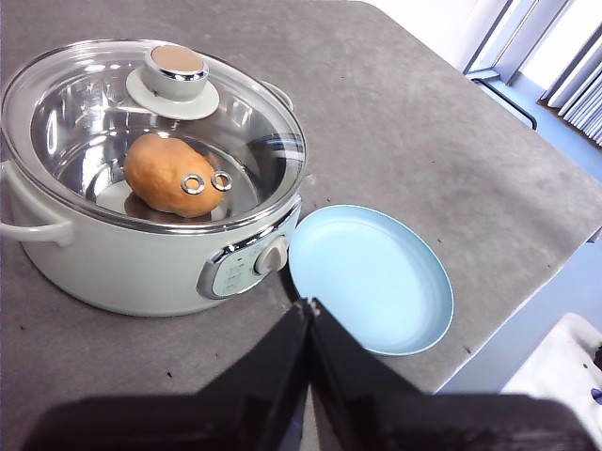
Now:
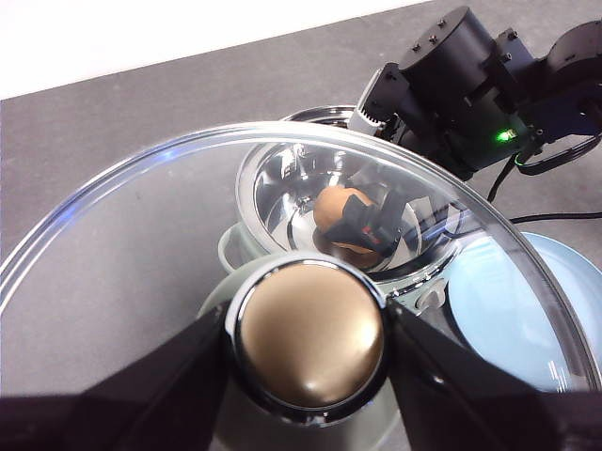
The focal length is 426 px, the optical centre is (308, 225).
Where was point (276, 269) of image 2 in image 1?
moved
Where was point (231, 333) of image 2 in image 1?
moved
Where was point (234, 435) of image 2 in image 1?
moved
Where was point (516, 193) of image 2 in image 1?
[343, 174]
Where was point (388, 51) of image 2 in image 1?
[215, 34]
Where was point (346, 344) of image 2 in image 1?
moved
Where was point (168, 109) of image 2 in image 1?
out of view
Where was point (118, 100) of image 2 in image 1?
out of view
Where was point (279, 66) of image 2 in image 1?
[84, 26]
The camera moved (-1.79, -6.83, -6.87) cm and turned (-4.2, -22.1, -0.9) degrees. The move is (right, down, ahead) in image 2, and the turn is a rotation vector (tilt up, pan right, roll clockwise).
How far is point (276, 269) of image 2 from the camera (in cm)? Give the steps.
Match in image 1: it moved, so can't triangulate
Estimated depth: about 11.5 cm
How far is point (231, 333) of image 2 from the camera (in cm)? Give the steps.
Match in image 1: it moved, so can't triangulate
Estimated depth: about 10.9 cm
